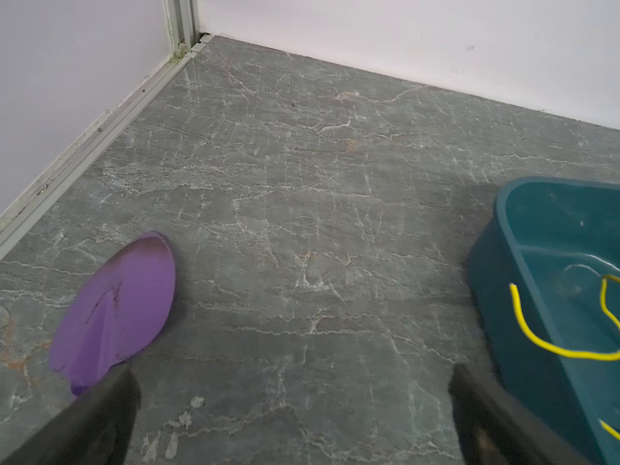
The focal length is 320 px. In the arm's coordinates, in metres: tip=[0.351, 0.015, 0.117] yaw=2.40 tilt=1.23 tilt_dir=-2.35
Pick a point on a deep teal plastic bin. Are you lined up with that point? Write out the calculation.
Deep teal plastic bin: at (566, 232)
Spot straight below the gripper: (265, 452)
Offset right in the image ≈ 0.233 m
Offset up in the image ≈ 0.132 m
Image right, in the arm's axes = (cos(yaw), sin(yaw)) = (cos(2.40), sin(2.40)) = (-0.737, 0.675)
Image up, in the arm's axes = (-sin(yaw), cos(yaw)) = (-0.675, -0.737)
Move = offset right * image right + offset up * image up = 0.233 * (-0.737, 0.675) + 0.132 * (-0.675, -0.737) = (-0.261, 0.060) m
New position = tip + move = (0.351, 0.015) + (-0.261, 0.060) = (0.090, 0.075) m
Length of the move = sqrt((-0.261)^2 + 0.060^2) = 0.268 m
Lined up (within 0.02 m)? 0.268 >= 0.02, so no
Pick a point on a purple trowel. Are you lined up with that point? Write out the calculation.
Purple trowel: at (116, 317)
Spot straight below the gripper: (265, 452)
Offset right in the image ≈ -0.087 m
Offset up in the image ≈ 0.053 m
Image right, in the arm's axes = (cos(yaw), sin(yaw)) = (cos(2.40), sin(2.40)) = (-0.737, 0.675)
Image up, in the arm's axes = (-sin(yaw), cos(yaw)) = (-0.675, -0.737)
Move = offset right * image right + offset up * image up = -0.087 * (-0.737, 0.675) + 0.053 * (-0.675, -0.737) = (0.028, -0.098) m
New position = tip + move = (0.351, 0.015) + (0.028, -0.098) = (0.379, -0.083) m
Length of the move = sqrt(0.028^2 + (-0.098)^2) = 0.102 m
Lined up (within 0.02 m)? 0.102 >= 0.02, so no
